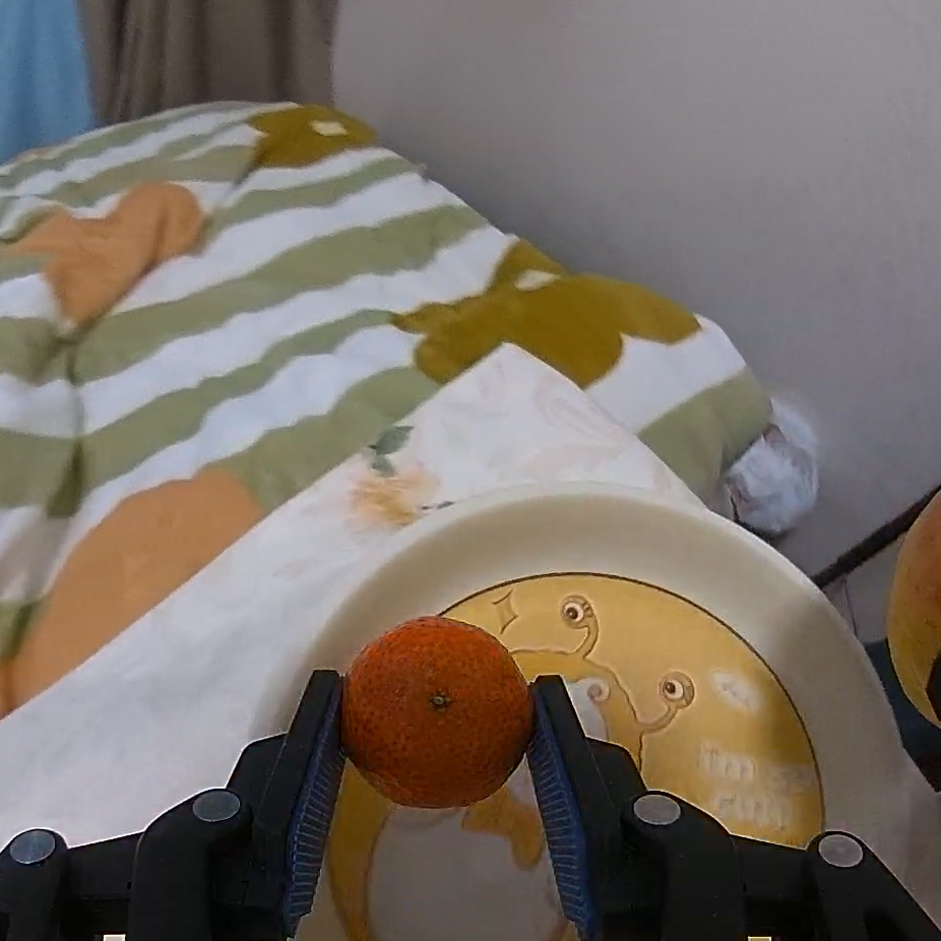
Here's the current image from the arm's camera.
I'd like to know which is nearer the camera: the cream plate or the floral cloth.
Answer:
the floral cloth
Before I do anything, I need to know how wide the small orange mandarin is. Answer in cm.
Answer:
3 centimetres
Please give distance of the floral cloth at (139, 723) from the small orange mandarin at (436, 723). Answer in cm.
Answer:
12 centimetres
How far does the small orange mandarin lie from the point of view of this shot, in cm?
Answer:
10 centimetres
